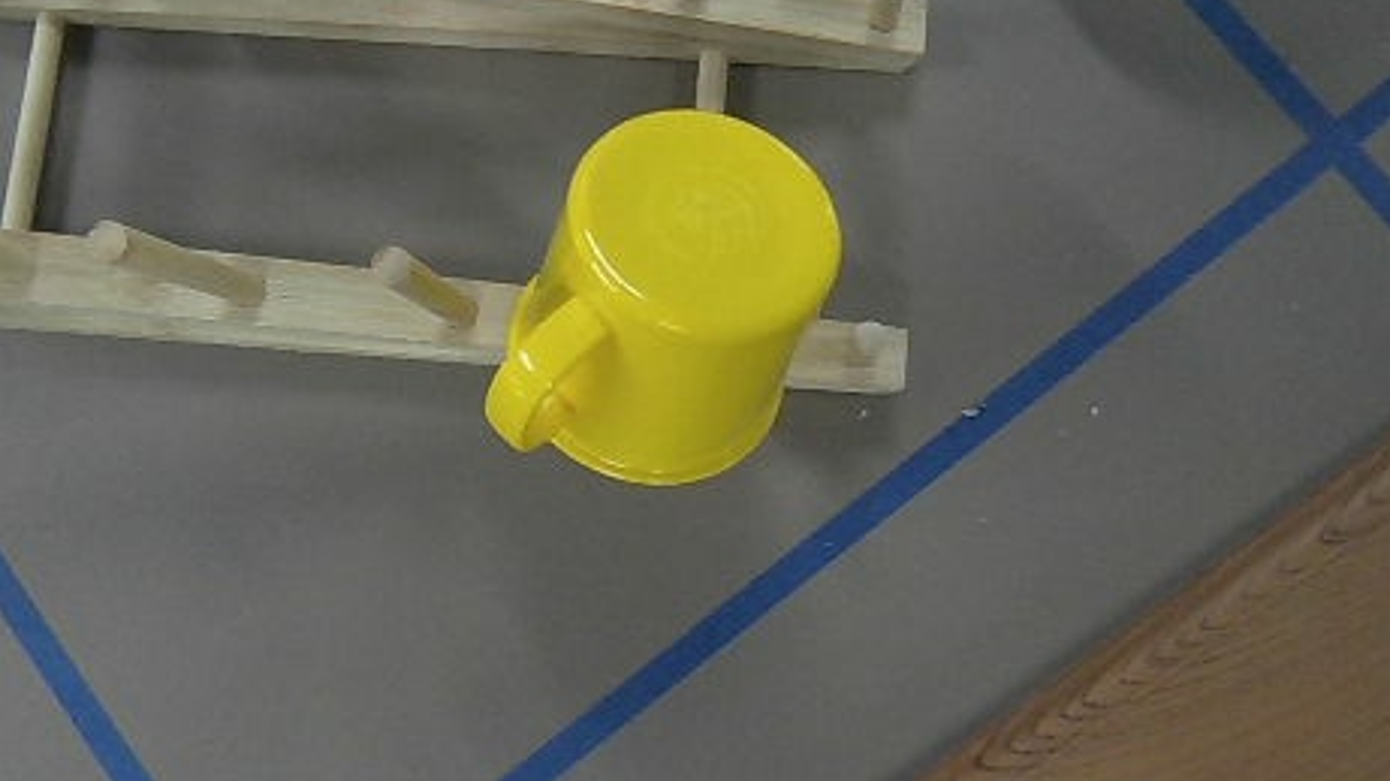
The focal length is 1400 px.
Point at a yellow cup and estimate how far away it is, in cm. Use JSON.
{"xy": [673, 300], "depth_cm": 31.2}
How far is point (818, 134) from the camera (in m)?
0.432
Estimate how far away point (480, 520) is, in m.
0.423
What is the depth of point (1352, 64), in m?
0.422
